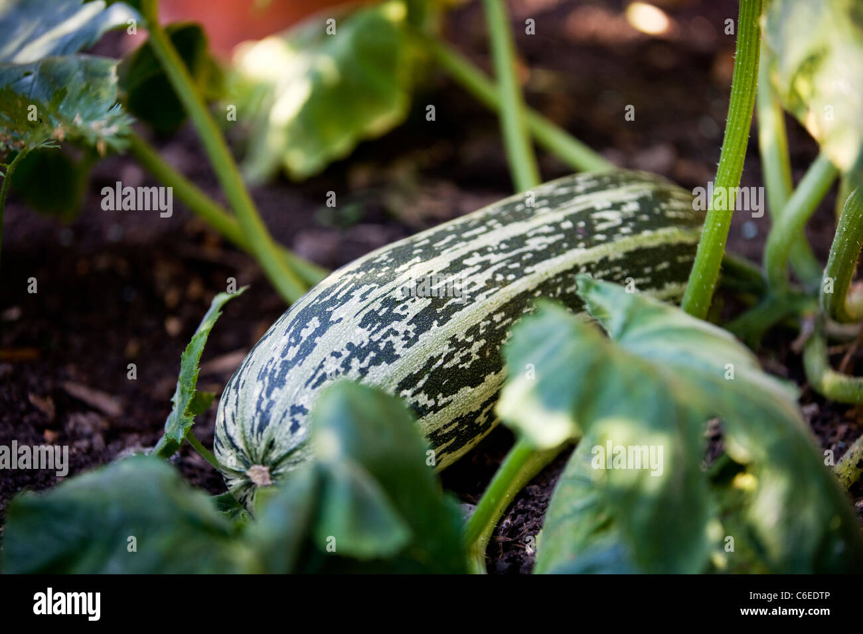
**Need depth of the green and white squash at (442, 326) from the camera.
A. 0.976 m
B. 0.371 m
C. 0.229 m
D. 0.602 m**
D

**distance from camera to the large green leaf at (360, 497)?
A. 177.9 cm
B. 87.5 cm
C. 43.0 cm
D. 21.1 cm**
C

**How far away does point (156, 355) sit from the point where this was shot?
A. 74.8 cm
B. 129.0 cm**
A

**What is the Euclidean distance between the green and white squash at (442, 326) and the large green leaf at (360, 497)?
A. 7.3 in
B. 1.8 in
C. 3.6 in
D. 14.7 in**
A

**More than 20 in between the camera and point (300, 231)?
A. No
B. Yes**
B

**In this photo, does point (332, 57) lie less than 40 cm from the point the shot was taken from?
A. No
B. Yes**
A

